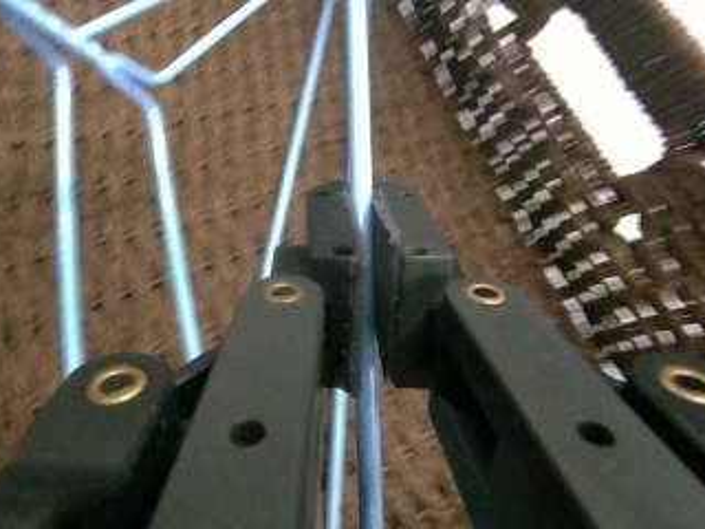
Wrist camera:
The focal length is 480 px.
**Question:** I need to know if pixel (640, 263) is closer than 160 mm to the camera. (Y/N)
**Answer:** N

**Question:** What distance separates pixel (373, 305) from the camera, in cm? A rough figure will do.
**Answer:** around 10 cm

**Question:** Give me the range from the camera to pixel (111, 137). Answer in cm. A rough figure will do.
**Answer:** around 20 cm

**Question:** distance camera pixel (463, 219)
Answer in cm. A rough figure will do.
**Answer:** around 25 cm

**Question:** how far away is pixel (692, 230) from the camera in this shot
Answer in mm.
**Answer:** around 190 mm

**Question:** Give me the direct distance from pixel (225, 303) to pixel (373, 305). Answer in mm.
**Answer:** around 110 mm

